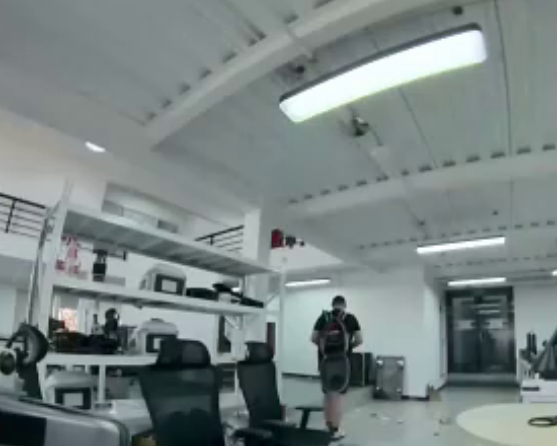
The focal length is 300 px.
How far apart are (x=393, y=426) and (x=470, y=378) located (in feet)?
10.041

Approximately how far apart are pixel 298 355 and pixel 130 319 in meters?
3.622

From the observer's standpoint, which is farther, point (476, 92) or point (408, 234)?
point (408, 234)

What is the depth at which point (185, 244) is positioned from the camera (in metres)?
2.282

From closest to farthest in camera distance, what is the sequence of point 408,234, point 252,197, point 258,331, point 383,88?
point 383,88, point 258,331, point 252,197, point 408,234

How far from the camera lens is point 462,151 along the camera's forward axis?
100.10 inches

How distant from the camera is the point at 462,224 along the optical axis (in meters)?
3.944

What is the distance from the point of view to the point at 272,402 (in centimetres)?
206.9

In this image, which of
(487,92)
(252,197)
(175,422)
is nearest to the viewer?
(175,422)

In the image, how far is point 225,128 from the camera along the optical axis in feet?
9.038

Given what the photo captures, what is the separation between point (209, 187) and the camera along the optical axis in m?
3.226

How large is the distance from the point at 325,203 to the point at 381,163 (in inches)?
39.80

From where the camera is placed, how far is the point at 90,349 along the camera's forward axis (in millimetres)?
1605

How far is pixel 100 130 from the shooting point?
8.326ft

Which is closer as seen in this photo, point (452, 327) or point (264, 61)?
point (264, 61)

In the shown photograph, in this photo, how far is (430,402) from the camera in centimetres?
436.3

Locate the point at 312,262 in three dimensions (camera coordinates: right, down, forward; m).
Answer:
(0.634, 0.729, 5.634)

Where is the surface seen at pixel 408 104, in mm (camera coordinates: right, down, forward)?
(945, -946, 2194)

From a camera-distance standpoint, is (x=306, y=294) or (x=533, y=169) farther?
(x=306, y=294)

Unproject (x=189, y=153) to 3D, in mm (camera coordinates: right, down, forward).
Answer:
(-870, -692, 3055)

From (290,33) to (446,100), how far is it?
49.95 inches

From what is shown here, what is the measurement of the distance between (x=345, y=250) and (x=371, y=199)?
1.918 metres

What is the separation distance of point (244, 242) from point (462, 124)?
99.54 inches
